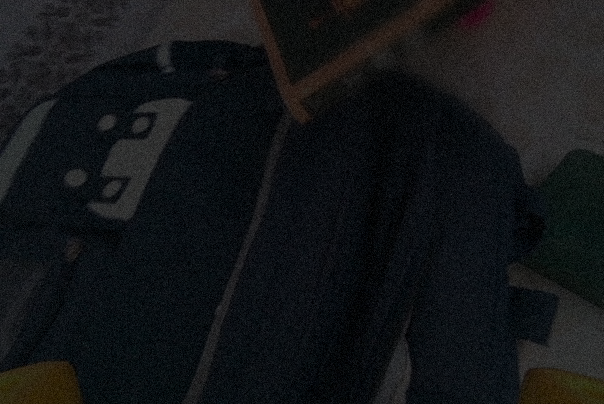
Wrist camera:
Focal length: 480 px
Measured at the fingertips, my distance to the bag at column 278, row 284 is 14.4 cm.
